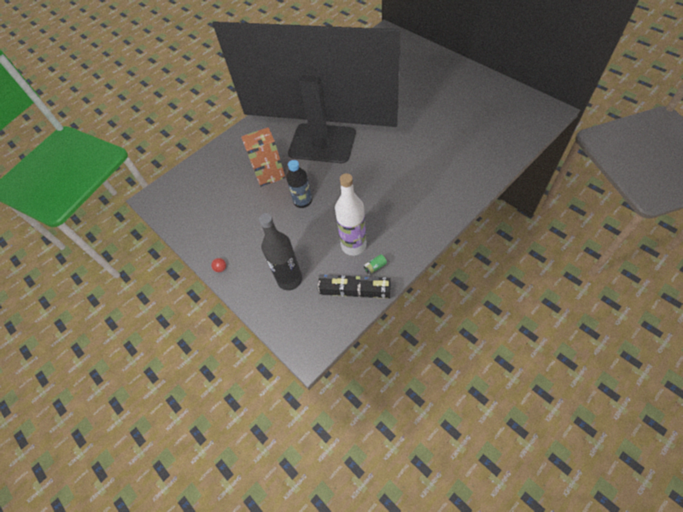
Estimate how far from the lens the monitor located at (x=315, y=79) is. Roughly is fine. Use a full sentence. The estimated depth of the monitor located at (x=315, y=79) from the camera is 1.3 meters.
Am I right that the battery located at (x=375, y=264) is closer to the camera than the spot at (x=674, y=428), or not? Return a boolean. True
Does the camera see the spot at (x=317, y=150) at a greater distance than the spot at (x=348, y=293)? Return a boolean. True
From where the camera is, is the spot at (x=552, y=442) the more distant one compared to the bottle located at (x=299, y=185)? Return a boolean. True
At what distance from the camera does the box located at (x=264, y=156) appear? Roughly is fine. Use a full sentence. Along the camera's viewing axis, the box located at (x=264, y=156) is 1.4 meters out.
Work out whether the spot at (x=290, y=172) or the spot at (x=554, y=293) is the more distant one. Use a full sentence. Between the spot at (x=290, y=172) and the spot at (x=554, y=293), the one lying at greater depth is the spot at (x=554, y=293).
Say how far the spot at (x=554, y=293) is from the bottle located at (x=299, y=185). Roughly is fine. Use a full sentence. The estimated distance from the bottle located at (x=299, y=185) to the spot at (x=554, y=293) is 1.2 meters.
